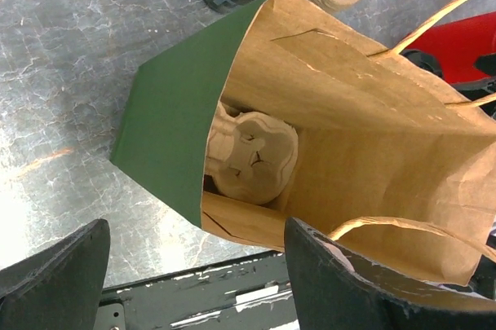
Measured sideways from the fingers, the position of the bag seen at (406, 156) is 0.182 metres to the right.
Along the camera's viewing axis, the bag seen at (406, 156) is 0.303 metres out.
